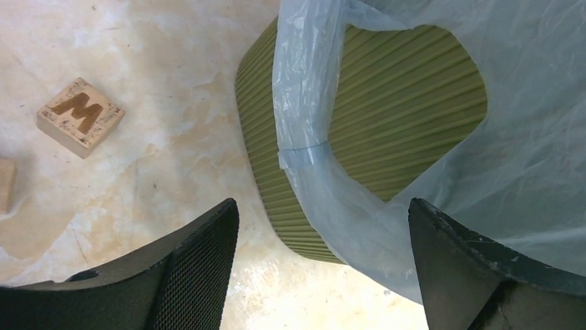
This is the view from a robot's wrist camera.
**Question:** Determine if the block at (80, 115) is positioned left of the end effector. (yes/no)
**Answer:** Yes.

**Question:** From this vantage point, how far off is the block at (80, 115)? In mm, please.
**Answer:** 193

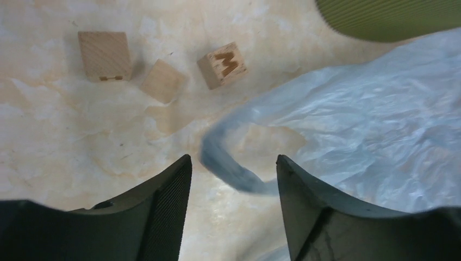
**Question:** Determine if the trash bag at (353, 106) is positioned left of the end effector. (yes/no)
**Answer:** No.

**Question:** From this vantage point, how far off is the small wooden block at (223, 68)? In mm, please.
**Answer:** 200

